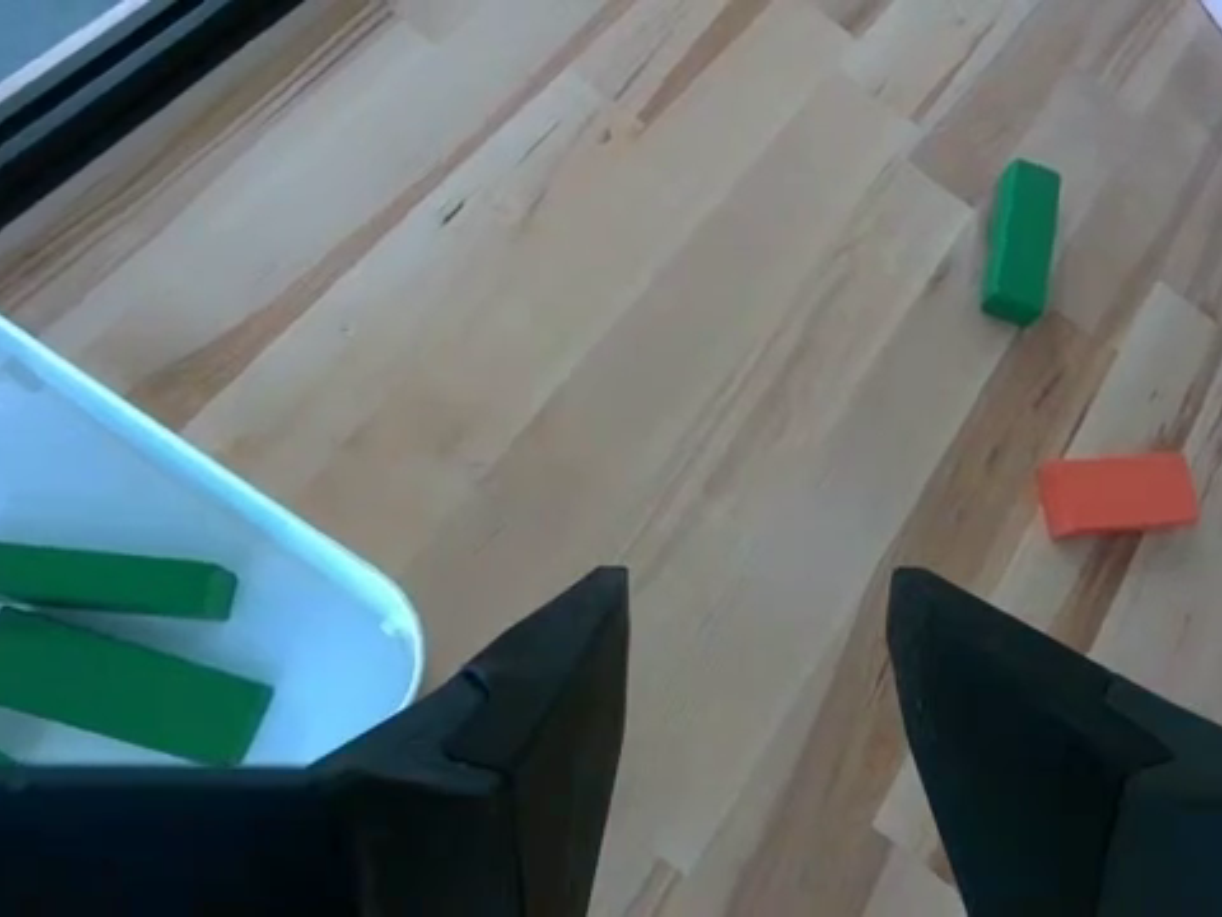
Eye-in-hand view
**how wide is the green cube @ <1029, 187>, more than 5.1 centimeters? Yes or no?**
no

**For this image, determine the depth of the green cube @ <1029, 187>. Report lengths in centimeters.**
approx. 36.7 centimeters

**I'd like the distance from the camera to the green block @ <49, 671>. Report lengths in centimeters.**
approx. 23.4 centimeters

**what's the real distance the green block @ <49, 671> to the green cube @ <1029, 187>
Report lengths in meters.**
approx. 0.404 meters

